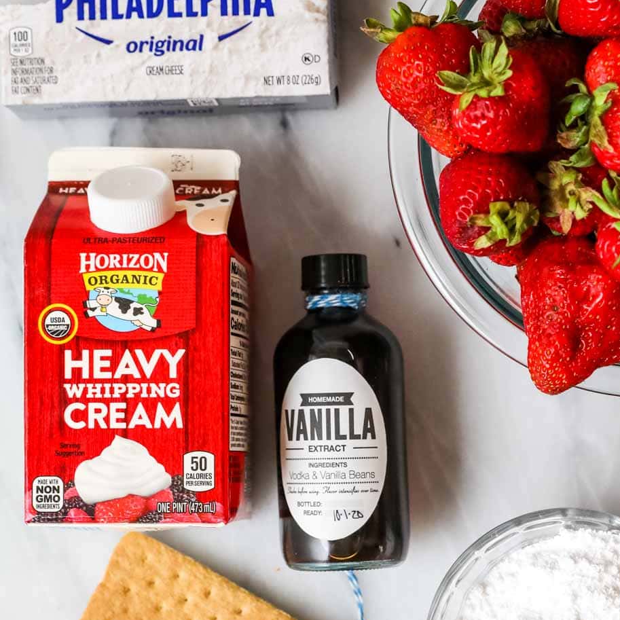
From this vantage point, how far off is the heavy whipping cream carton located at (138,336)?
1: 85 cm
2: 15 cm
3: 27 cm
4: 48 cm
4
What's the z-distance of the vanilla extract bottle located at (341,426) from the camera?
1: 15 cm
2: 27 cm
3: 8 cm
4: 49 cm
4
Q: distance between the heavy whipping cream carton located at (138,336) and the spot at (292,496)?
1: 14 cm
2: 8 cm
3: 24 cm
2
depth of the clear glass bowl located at (495,553)
1: 51 cm
2: 11 cm
3: 23 cm
4: 5 cm
1
For this image, determine the depth of the spot at (191,27).
1: 24 cm
2: 11 cm
3: 50 cm
4: 107 cm
3
